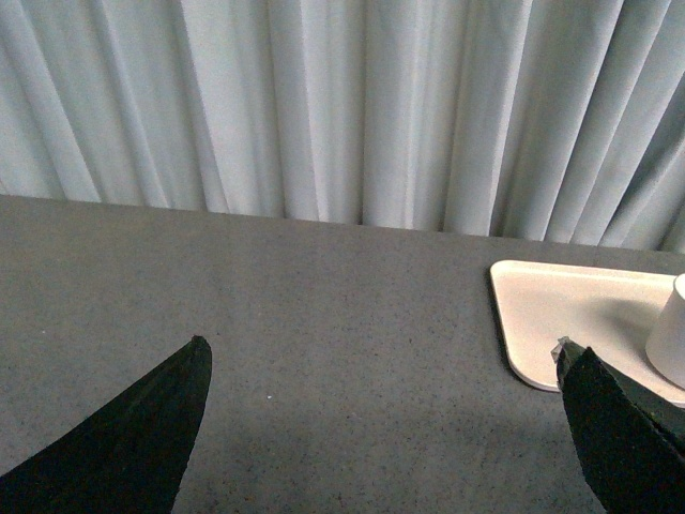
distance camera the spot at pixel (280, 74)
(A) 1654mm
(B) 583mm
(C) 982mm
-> B
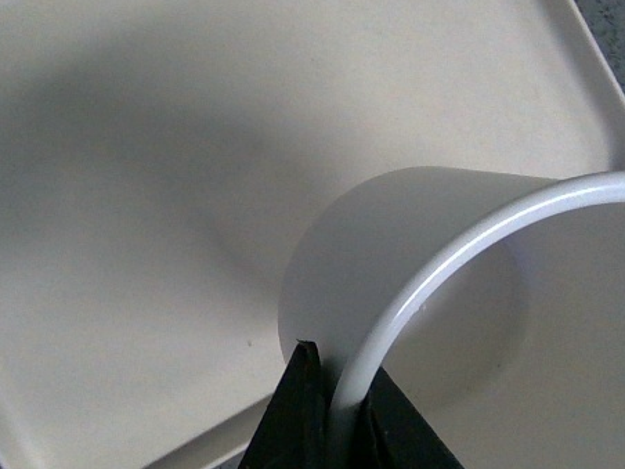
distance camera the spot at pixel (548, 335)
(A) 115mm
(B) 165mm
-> B
